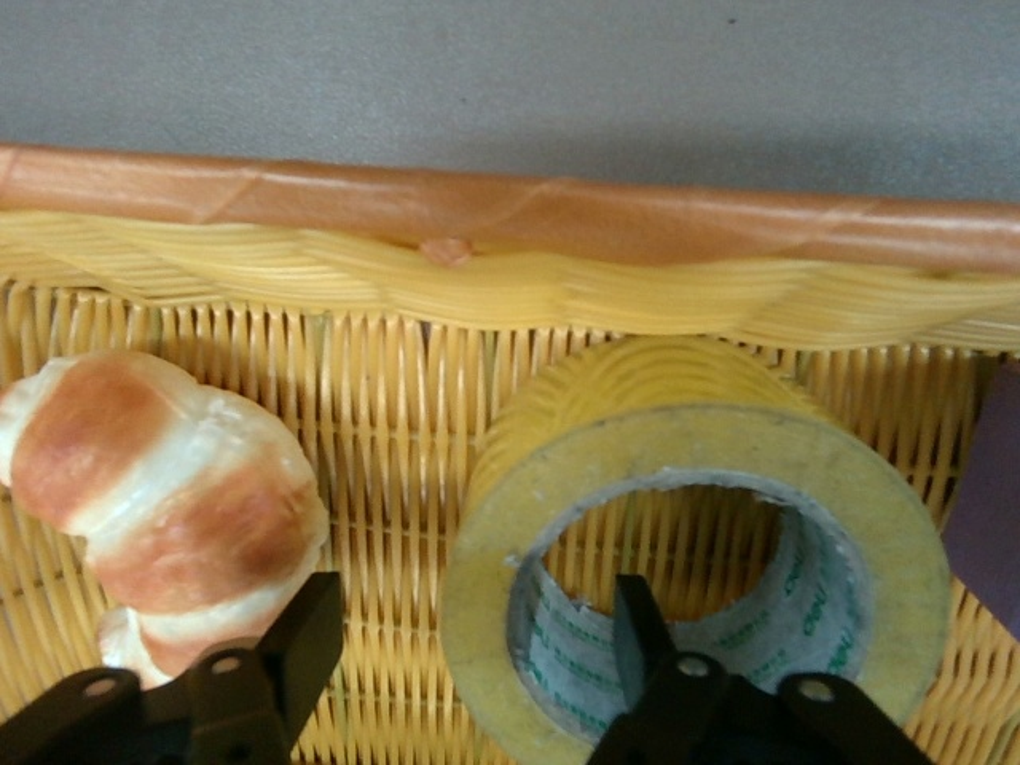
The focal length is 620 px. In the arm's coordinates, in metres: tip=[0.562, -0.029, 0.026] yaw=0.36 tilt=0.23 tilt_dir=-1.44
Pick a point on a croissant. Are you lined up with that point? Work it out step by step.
Croissant: at (160, 496)
Where the gripper would land: (476, 622)
Error right in the picture ≈ -0.066 m
Error up in the picture ≈ 0.047 m
Picture right, in the arm's axes = (cos(yaw), sin(yaw)) = (cos(0.36), sin(0.36)) = (0.936, 0.352)
Picture up, in the arm's axes = (-sin(yaw), cos(yaw)) = (-0.352, 0.936)
Move = error right × picture right + error up × picture up = -0.066 × (0.936, 0.352) + 0.047 × (-0.352, 0.936) = (-0.078, 0.021) m
Goal = tip + move = (0.562, -0.029) + (-0.078, 0.021) = (0.484, -0.008) m
Distance to move = √((-0.078)² + 0.021²) = 0.081 m
Lined up (within 0.02 m)? 0.081 ≥ 0.02, so no
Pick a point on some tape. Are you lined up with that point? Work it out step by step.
Tape: at (869, 526)
Where the gripper would land: (476, 622)
Error right in the picture ≈ 0.085 m
Error up in the picture ≈ 0.043 m
Picture right, in the arm's axes = (cos(yaw), sin(yaw)) = (cos(0.36), sin(0.36)) = (0.936, 0.352)
Picture up, in the arm's axes = (-sin(yaw), cos(yaw)) = (-0.352, 0.936)
Move = error right × picture right + error up × picture up = 0.085 × (0.936, 0.352) + 0.043 × (-0.352, 0.936) = (0.064, 0.070) m
Goal = tip + move = (0.562, -0.029) + (0.064, 0.070) = (0.626, 0.041) m
Distance to move = √(0.064² + 0.070²) = 0.095 m
Lined up (within 0.02 m)? 0.095 ≥ 0.02, so no
